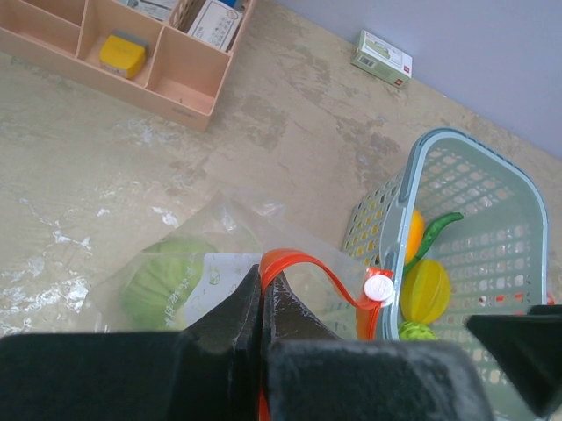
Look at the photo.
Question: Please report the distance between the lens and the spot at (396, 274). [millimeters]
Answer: 303 millimeters

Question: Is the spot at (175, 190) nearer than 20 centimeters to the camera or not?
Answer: no

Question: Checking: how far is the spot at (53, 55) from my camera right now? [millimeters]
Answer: 387 millimeters

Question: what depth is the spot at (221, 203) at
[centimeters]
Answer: 44.1 centimeters

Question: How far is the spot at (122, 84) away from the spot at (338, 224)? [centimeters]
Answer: 33.5 centimeters

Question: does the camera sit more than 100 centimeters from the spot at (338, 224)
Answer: no

